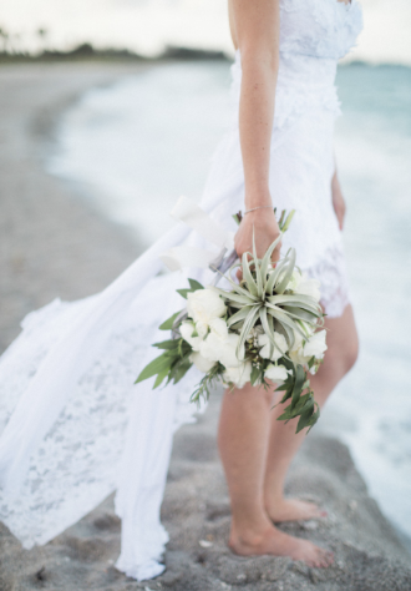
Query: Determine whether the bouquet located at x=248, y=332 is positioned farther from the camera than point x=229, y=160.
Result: No.
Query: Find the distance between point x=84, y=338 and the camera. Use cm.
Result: Depth: 149.9cm.
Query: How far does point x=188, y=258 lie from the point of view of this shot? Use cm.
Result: Point x=188, y=258 sits about 137.5cm away.
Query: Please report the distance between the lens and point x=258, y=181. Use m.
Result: Close to 1.333m.
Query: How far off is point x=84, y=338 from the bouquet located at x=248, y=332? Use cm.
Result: Roughly 50.6cm in a straight line.
